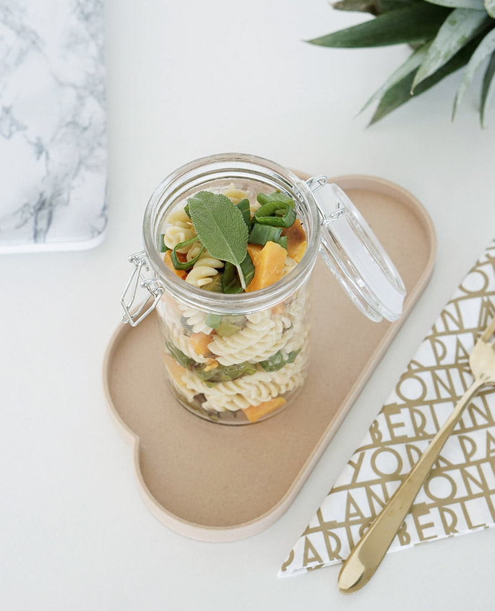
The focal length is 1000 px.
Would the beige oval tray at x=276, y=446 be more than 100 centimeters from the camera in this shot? No.
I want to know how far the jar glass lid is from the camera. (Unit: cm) 57.6 centimeters.
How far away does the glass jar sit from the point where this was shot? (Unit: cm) 54.1 centimeters.
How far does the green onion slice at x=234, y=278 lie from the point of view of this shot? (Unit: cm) 55.1 centimeters.
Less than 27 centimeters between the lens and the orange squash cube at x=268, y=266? No.
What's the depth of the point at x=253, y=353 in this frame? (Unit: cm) 55.1 centimeters.
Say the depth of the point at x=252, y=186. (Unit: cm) 59.7 centimeters.
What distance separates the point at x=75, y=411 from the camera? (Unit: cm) 64.2 centimeters.
